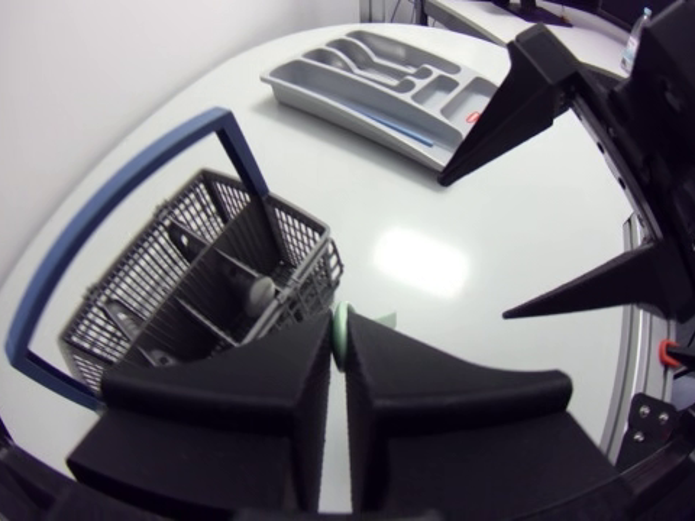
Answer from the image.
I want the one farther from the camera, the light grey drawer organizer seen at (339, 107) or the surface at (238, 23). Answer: The surface at (238, 23).
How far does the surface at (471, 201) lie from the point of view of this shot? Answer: 40.2 cm.
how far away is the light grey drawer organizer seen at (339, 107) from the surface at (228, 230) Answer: 27.7 cm.
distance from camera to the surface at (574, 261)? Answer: 35.1 cm.
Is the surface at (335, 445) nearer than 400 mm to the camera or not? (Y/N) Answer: Y.
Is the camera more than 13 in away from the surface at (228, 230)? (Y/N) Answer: N.
